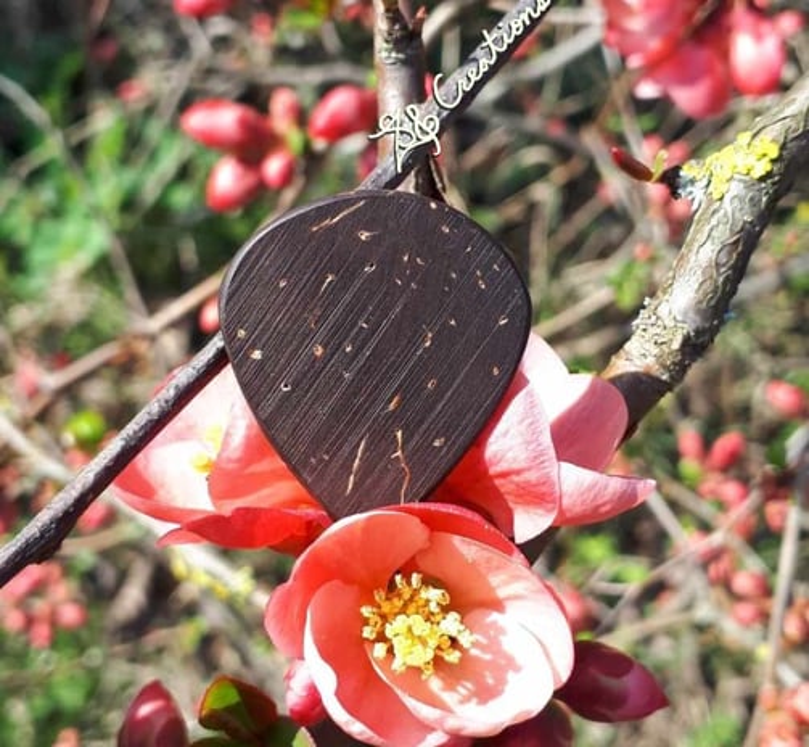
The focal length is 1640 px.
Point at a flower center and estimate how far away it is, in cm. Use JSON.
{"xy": [414, 625], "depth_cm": 15.5}
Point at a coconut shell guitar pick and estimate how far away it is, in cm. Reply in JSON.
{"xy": [372, 340], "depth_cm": 15.1}
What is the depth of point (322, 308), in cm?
15.1
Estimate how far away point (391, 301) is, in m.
0.151
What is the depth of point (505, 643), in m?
0.158
